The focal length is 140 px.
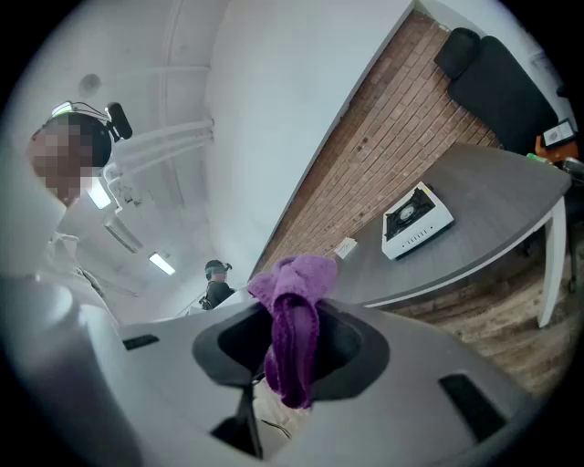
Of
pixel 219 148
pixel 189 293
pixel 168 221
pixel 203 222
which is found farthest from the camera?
pixel 189 293

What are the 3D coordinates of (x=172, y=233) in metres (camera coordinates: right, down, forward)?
(-2.738, 0.093, 2.590)

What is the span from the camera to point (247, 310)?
3.03 inches

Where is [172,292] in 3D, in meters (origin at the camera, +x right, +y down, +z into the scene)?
(-3.841, 2.028, 3.393)

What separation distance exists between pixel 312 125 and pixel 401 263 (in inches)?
38.22

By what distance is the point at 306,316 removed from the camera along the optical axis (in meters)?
0.080

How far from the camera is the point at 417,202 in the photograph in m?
0.418

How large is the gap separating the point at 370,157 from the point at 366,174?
0.428 feet

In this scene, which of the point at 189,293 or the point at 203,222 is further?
the point at 189,293

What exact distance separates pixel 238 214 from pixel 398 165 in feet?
6.697

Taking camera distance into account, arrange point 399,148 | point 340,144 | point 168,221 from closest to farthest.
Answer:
point 399,148 < point 340,144 < point 168,221

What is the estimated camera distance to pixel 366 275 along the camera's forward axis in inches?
22.36

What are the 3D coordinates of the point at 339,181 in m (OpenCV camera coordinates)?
(0.410, -0.406, 1.062)

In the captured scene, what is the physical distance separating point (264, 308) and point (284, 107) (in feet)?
4.027

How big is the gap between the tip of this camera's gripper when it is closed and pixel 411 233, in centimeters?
48.0

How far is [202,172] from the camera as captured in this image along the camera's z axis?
2115 mm

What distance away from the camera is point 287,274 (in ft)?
0.313

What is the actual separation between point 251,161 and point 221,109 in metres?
0.746

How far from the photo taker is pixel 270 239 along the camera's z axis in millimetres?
2034

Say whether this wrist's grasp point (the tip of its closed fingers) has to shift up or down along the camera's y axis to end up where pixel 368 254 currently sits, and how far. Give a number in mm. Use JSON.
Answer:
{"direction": "down", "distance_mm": 81}

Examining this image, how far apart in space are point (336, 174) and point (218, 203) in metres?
2.098

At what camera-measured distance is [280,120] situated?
0.905 m

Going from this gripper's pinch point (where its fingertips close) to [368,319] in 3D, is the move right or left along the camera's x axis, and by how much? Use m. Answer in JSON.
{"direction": "right", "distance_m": 0.051}

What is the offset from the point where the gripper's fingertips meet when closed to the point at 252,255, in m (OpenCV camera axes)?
(-0.744, 0.458, 2.510)

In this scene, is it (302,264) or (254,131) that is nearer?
(302,264)

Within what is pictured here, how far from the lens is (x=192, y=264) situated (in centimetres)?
391.3

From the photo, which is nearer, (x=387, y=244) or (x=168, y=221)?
(x=387, y=244)
